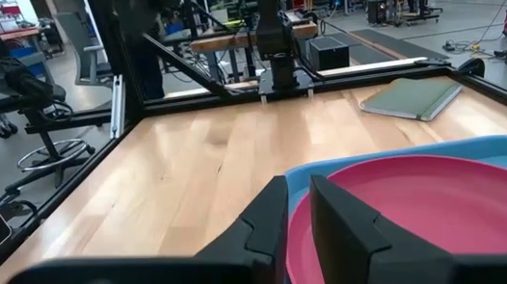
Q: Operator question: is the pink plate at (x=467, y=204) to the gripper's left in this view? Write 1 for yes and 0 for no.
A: 0
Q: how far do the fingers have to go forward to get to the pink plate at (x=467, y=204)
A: 18.1cm forward.
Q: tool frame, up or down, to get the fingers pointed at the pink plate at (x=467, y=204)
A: Down.
